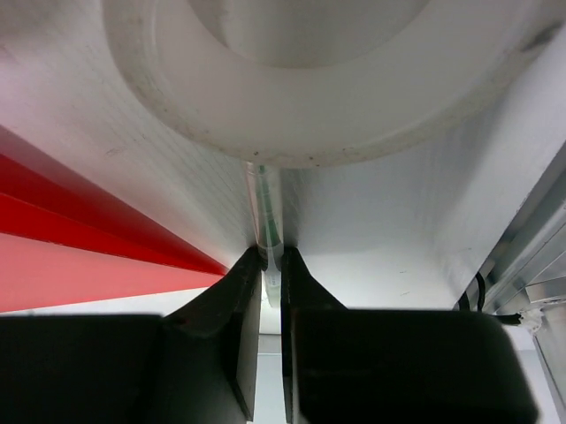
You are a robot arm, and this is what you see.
the point at x=295, y=185 or the point at x=198, y=229 in front: point at x=295, y=185
further back: the point at x=507, y=150 or the point at x=256, y=210: point at x=256, y=210
camera-to-point at x=293, y=287 distance (centimeters): 9.6
more remote of the point at x=550, y=201 and the point at x=298, y=63: point at x=550, y=201
dist the point at x=298, y=63 to the point at x=198, y=229 (centimeters): 8.1
Euclidean distance the point at x=550, y=201 to the point at x=293, y=287 (centimeters): 9.2
